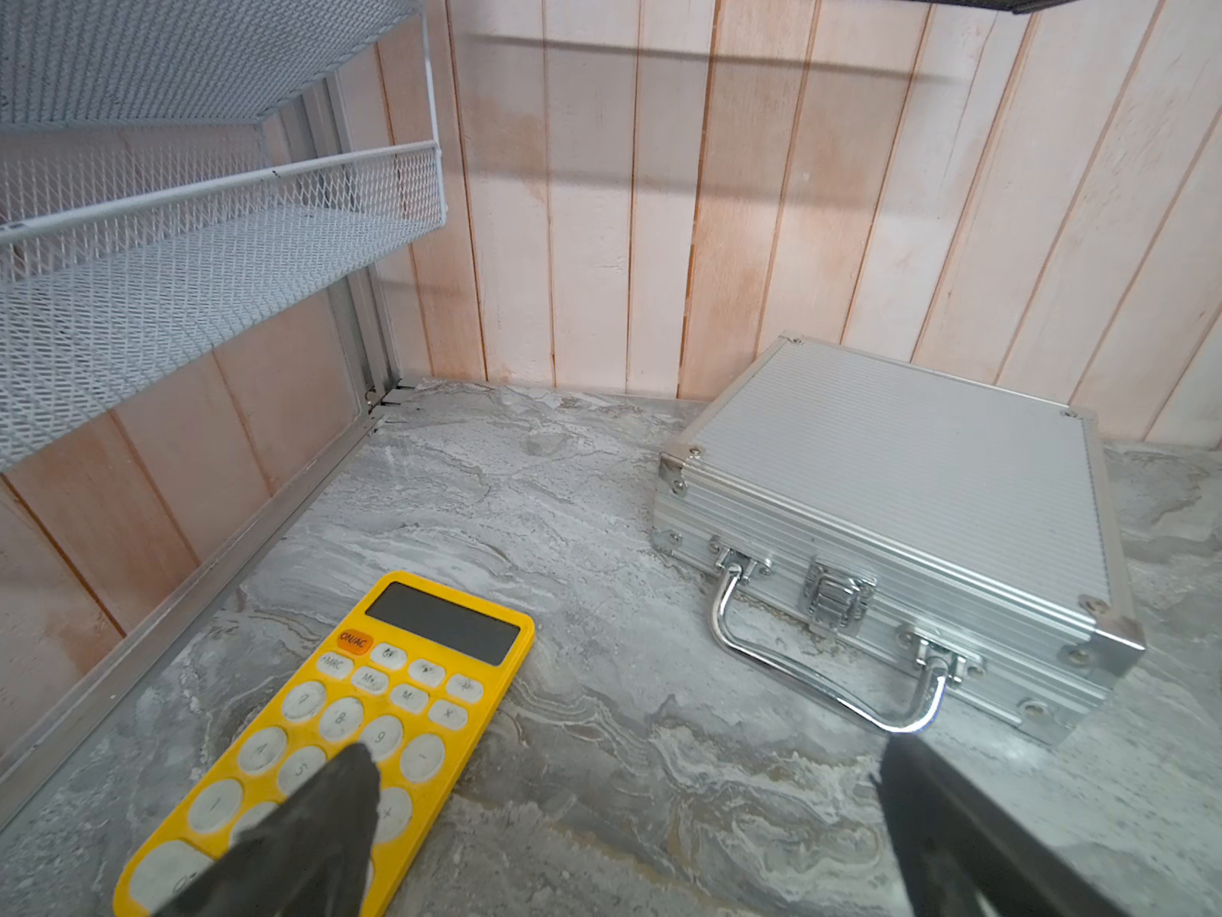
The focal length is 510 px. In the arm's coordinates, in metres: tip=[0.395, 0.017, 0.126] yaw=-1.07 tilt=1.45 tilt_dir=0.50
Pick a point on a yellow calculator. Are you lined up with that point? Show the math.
Yellow calculator: at (354, 714)
Going straight down, the gripper lands: below the image
Error right in the image ~ -0.108 m
Error up in the image ~ 0.068 m
Image right, in the arm's axes = (cos(yaw), sin(yaw)) = (cos(-1.07), sin(-1.07)) = (0.480, -0.877)
Image up, in the arm's axes = (-sin(yaw), cos(yaw)) = (0.877, 0.480)
Move = error right * image right + error up * image up = -0.108 * (0.480, -0.877) + 0.068 * (0.877, 0.480) = (0.008, 0.127) m
Target = tip + move = (0.395, 0.017) + (0.008, 0.127) = (0.403, 0.144) m
Distance to move = sqrt(0.008**2 + 0.127**2) = 0.127 m
Lined up (within 0.02 m)? 0.127 >= 0.02, so no
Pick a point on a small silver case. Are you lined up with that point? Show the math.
Small silver case: at (903, 477)
Going straight down, the gripper lands: below the image
Error right in the image ~ 0.141 m
Error up in the image ~ 0.164 m
Image right, in the arm's axes = (cos(yaw), sin(yaw)) = (cos(-1.07), sin(-1.07)) = (0.480, -0.877)
Image up, in the arm's axes = (-sin(yaw), cos(yaw)) = (0.877, 0.480)
Move = error right * image right + error up * image up = 0.141 * (0.480, -0.877) + 0.164 * (0.877, 0.480) = (0.212, -0.045) m
Target = tip + move = (0.395, 0.017) + (0.212, -0.045) = (0.607, -0.028) m
Distance to move = sqrt(0.212**2 + (-0.045)**2) = 0.217 m
Lined up (within 0.02 m)? 0.217 >= 0.02, so no
